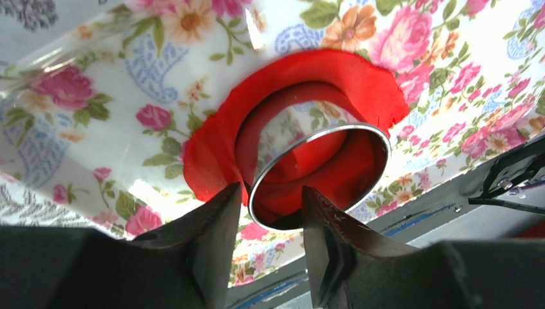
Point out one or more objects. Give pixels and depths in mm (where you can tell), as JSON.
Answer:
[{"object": "red dough", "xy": [205, 161], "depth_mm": 137}, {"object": "shiny metal ring", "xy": [340, 126]}]

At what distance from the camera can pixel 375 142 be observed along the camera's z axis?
127 mm

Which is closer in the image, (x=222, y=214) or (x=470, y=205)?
(x=222, y=214)

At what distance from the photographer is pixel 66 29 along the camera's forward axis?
0.279ft

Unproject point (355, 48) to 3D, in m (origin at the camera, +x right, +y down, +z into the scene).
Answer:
(0.036, -0.048, 0.123)

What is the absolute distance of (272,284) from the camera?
306 millimetres

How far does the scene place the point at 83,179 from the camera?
0.120m

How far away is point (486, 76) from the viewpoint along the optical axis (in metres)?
0.170

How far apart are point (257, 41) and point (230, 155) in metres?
0.055

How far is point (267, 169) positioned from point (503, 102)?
0.199 m

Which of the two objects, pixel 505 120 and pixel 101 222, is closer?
pixel 101 222

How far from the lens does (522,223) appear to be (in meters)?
0.526

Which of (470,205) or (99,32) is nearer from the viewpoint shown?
(99,32)

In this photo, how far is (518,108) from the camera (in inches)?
8.46

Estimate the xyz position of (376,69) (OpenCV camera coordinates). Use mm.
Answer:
(49, -42, 133)

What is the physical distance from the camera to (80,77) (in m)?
0.096

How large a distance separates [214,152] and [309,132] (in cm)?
5.1

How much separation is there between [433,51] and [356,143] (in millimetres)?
61
